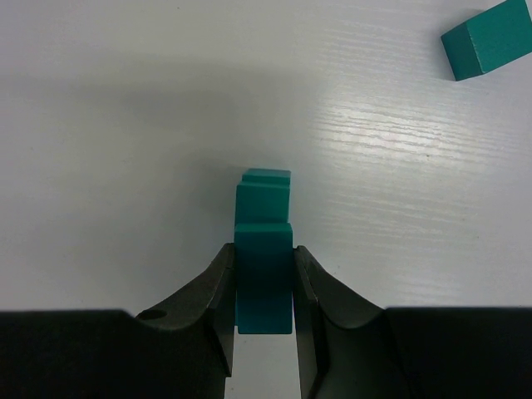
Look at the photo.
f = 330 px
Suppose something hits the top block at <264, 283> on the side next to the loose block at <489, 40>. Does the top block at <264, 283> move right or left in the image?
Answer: left
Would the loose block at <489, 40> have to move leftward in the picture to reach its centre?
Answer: yes
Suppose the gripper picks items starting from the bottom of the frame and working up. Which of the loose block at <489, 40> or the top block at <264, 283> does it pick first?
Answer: the top block
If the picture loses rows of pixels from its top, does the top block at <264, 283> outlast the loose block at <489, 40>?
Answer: yes
